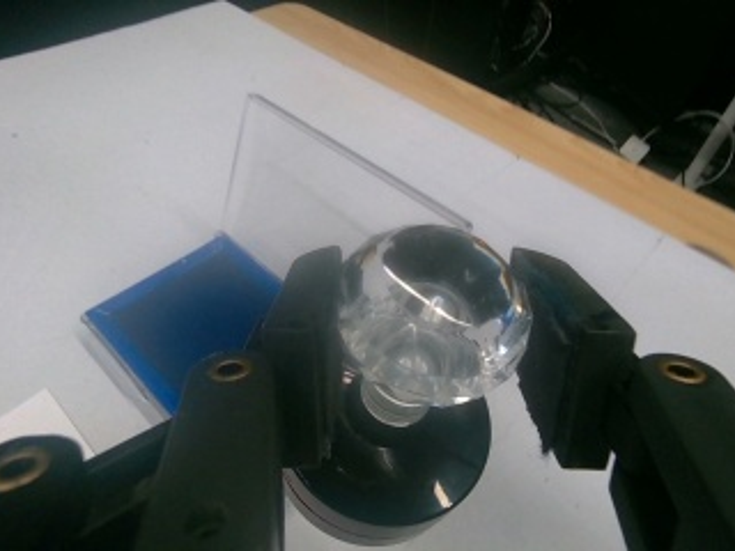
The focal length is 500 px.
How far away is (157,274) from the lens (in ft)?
0.886

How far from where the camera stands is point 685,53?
142.7cm

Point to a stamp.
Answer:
(432, 311)

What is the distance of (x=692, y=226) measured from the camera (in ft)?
1.206

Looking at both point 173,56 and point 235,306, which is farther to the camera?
point 173,56

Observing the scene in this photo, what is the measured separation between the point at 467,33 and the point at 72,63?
48.04 inches

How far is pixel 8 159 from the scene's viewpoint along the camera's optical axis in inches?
13.94

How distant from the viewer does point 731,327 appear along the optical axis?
0.282m

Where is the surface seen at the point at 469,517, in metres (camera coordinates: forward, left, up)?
(0.207, -0.043, -0.102)

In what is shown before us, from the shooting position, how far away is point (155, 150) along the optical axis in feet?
1.214

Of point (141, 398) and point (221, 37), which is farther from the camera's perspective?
point (221, 37)

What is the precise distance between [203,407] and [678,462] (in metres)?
0.057

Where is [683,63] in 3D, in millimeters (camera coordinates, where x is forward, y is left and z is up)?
(1440, -938, 631)

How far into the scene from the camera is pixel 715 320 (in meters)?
0.285

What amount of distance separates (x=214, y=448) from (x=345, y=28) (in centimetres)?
59.8

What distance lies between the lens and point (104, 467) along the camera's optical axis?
0.213 feet

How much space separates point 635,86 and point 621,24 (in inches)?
8.03

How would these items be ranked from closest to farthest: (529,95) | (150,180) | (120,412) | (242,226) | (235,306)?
(120,412) → (235,306) → (242,226) → (150,180) → (529,95)
